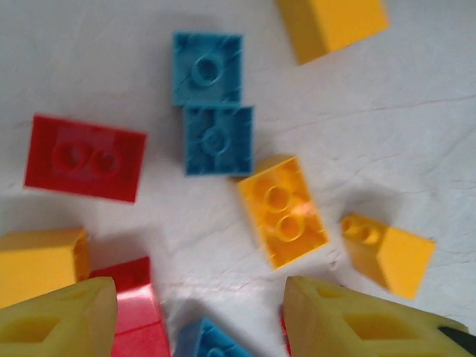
Suppose the frame gets spun around a half turn. Would the blue brick near (206, 72) then be to the left or right of the yellow brick near (330, 4)? right
Which direction, right or left from the camera's perspective, does the yellow brick near (330, 4) travel if someone pushes it directly away from the blue brick near (206, 72)? right
Measuring in pixels up from the bottom edge of the photo, is the blue brick near (206, 72) at a lesser height than the yellow brick near (330, 4)? yes
